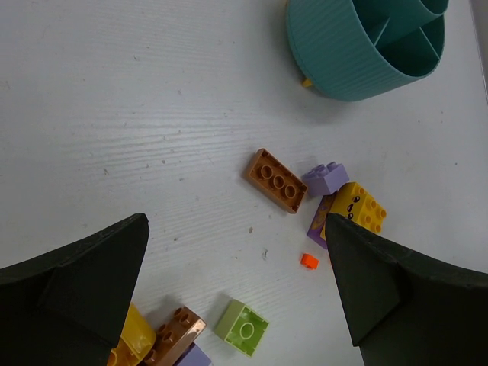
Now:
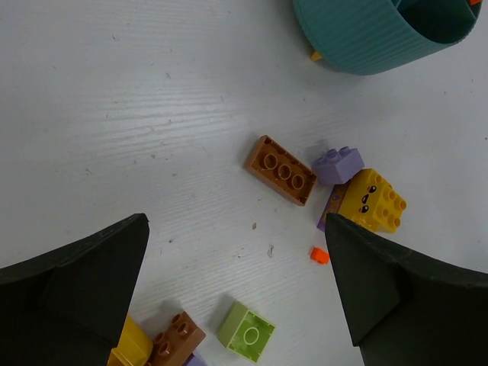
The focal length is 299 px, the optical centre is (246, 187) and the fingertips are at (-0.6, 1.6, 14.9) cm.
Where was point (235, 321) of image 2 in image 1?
[233, 316]
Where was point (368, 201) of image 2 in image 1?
[352, 209]
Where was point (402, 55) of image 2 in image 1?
[380, 85]
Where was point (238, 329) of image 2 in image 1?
[235, 324]
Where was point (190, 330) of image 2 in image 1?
[192, 320]
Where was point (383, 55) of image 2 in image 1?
[364, 84]
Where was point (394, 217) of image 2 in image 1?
[376, 224]
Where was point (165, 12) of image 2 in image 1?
[179, 39]
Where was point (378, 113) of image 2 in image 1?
[361, 135]
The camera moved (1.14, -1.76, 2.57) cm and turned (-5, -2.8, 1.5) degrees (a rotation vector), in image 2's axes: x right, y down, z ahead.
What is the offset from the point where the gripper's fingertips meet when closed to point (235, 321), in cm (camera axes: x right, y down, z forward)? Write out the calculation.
Match in image 1: (233, 316)
Lens distortion: small
Without the rotation = (233, 316) rotated by (5, 2.8, -1.5) degrees = (251, 286)
Parallax in y = 286 - 321 = -35 px
Pixels from centre = 286 - 187 = 99 px
Depth = (focal length * move down - pixels from centre * move ahead) / parallax = (299 * (-1.76) - 99 * 2.57) / (-35) = (-526.24 - 254.43) / (-35) = -780.67 / (-35) = 22.3 cm
Right of the camera = (x - centre x) * depth / focal length = (235 - 246) * 22.3 / 299 = -0.8 cm
Down from the camera = (y - centre y) * depth / focal length = (321 - 187) * 22.3 / 299 = 10.0 cm
Offset = (right, down, depth) - fingertips = (-0.8, 10.0, 22.3) - (-0.6, 1.6, 14.9) = (-0.2, 8.4, 7.4) cm
Between the fingers? no
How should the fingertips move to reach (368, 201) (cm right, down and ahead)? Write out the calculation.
Match in image 1: (352, 209)
Lens distortion: small
Without the rotation = (352, 209) rotated by (5, 2.8, -1.5) degrees = (369, 180)
Parallax in y = 180 - 201 = -21 px
Pixels from centre = 180 - 187 = -7 px
Depth = (focal length * move down - pixels from centre * move ahead) / parallax = (299 * (-1.76) - (-7) * 2.57) / (-21) = (-526.24 - (-17.99)) / (-21) = -508.25 / (-21) = 24.2 cm
Right of the camera = (x - centre x) * depth / focal length = (368 - 246) * 24.2 / 299 = 9.9 cm
Down from the camera = (y - centre y) * depth / focal length = (201 - 187) * 24.2 / 299 = 1.1 cm
Offset = (right, down, depth) - fingertips = (9.9, 1.1, 24.2) - (-0.6, 1.6, 14.9) = (10.5, -0.5, 9.3) cm
Between the fingers? no
